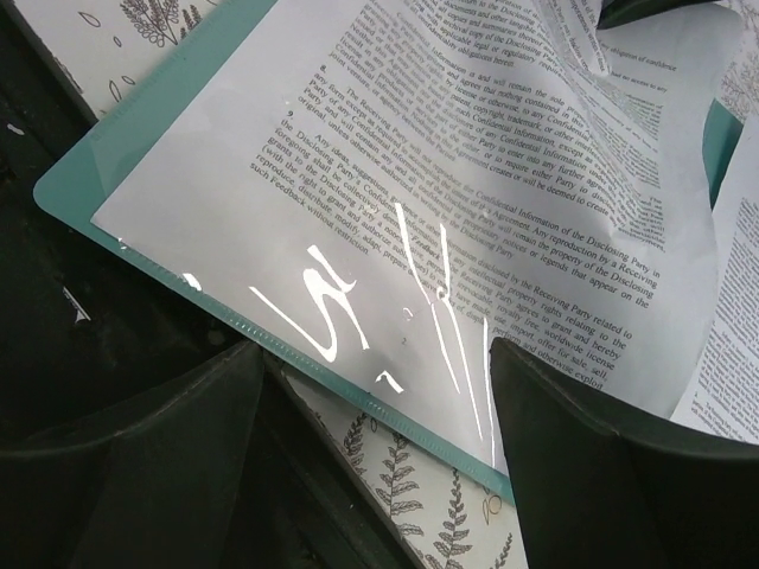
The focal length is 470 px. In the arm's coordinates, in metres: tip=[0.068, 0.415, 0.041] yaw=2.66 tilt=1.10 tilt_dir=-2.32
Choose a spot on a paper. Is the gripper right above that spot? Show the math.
Paper: pixel (407, 184)
Where the gripper would land: (346, 352)
Gap right in the picture: about 0.025 m
Gap up in the picture: about 0.068 m
Picture right, in the arm's axes = (cos(yaw), sin(yaw)) = (cos(2.66), sin(2.66)) = (-0.886, 0.463)
Picture up, in the arm's axes = (-sin(yaw), cos(yaw)) = (-0.463, -0.886)
Move = gap right * picture right + gap up * picture up = 0.025 * (-0.886, 0.463) + 0.068 * (-0.463, -0.886) = (-0.054, -0.049) m
Goal = tip + move = (0.068, 0.415) + (-0.054, -0.049) = (0.014, 0.366) m
Distance to move = sqrt((-0.054)^2 + (-0.049)^2) = 0.073 m
Lined up (within 0.02 m)? 0.073 >= 0.02, so no
